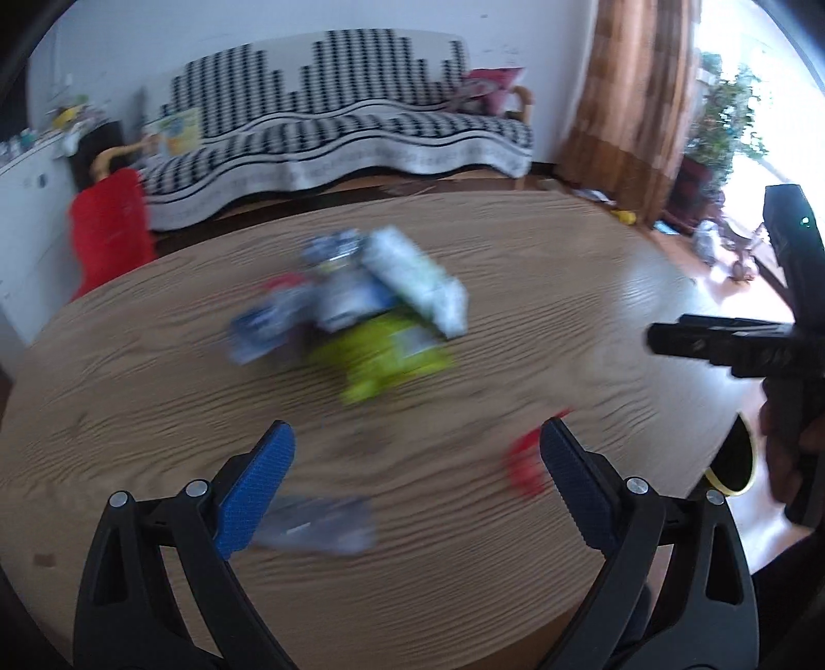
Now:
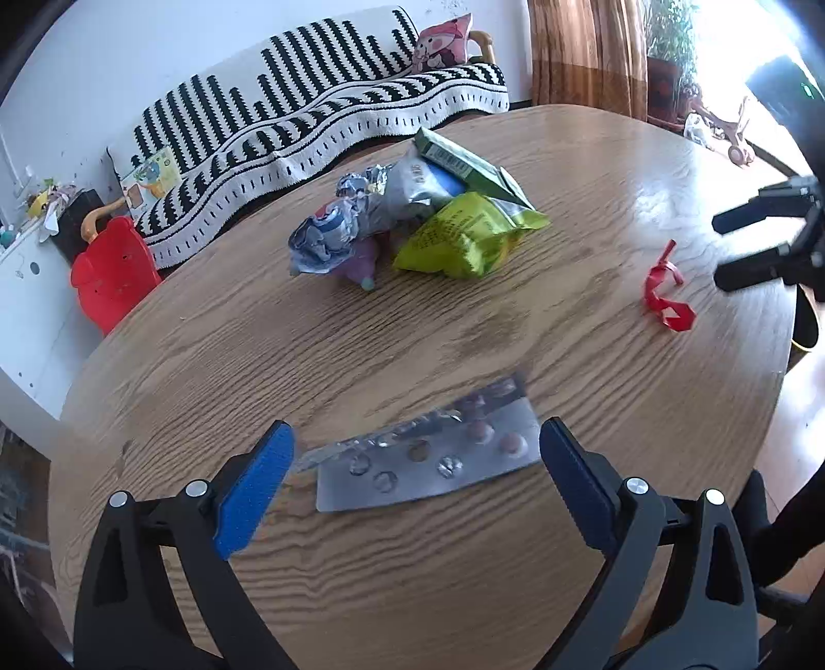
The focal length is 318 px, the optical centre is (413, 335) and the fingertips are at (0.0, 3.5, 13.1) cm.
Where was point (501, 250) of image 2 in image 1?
[394, 380]
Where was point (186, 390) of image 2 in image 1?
[137, 392]
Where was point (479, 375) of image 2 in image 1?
[336, 477]
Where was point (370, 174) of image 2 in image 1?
[336, 245]
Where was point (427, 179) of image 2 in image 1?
[356, 297]
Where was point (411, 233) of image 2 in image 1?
[331, 338]
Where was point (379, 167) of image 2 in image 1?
[350, 235]
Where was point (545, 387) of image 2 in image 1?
[381, 504]
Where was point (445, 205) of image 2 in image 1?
[365, 321]
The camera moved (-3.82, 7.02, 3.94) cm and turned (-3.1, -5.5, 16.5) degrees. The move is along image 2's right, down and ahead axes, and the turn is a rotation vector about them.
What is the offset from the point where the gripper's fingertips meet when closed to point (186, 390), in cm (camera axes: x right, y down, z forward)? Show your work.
Same point in image 1: (137, 392)
Lens distortion: too large to triangulate
Depth ≈ 20.8 cm
Right of the camera ≈ -18.4 cm
Down from the camera ≈ 4.5 cm
From the fingertips = (right, down, depth) - fingertips = (-18.4, 4.5, 20.8) - (0.0, 3.5, 13.1) = (-18.4, 1.0, 7.7) cm
Would the fingertips close on that exact spot? no
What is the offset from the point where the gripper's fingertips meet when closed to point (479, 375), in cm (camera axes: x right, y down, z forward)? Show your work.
Same point in image 1: (336, 477)
Lens distortion: too large to triangulate
Depth ≈ 16.1 cm
Right of the camera = (x - centre x) · depth / focal length = (479 - 413) · 16.1 / 318 = 3.3 cm
Down from the camera = (y - centre y) · depth / focal length = (375 - 335) · 16.1 / 318 = 2.0 cm
From the fingertips = (right, down, depth) - fingertips = (3.3, 2.0, 16.1) - (0.0, 3.5, 13.1) = (3.3, -1.5, 3.0) cm
Would the fingertips close on that exact spot? no
